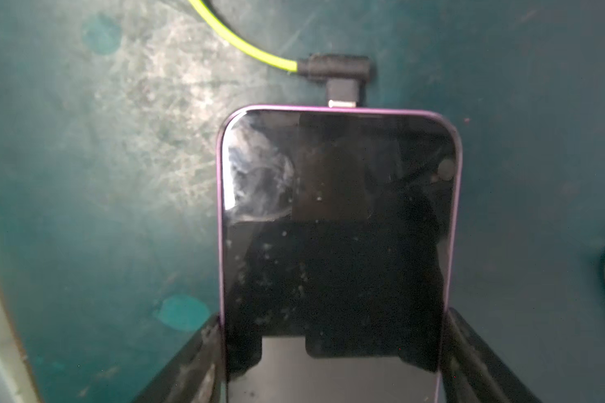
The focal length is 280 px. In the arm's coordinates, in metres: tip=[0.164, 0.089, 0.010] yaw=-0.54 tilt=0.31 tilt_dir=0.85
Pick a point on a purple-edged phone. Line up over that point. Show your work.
Purple-edged phone: at (338, 188)
Spot straight below the gripper: (326, 329)
Offset right in the picture ≈ 0.002 m
Offset up in the picture ≈ 0.050 m
Picture right, in the arm's axes = (cos(yaw), sin(yaw)) = (cos(-0.54), sin(-0.54)) = (0.858, -0.514)
Picture up, in the arm's axes = (-sin(yaw), cos(yaw)) = (0.514, 0.858)
Move = offset right × picture right + offset up × picture up = 0.002 × (0.858, -0.514) + 0.050 × (0.514, 0.858) = (0.027, 0.042) m
Target = tip + move = (0.164, 0.089) + (0.027, 0.042) = (0.191, 0.131) m
Length of the move = √(0.027² + 0.042²) = 0.050 m
Already lined up (within 0.02 m)? 0.050 ≥ 0.02, so no
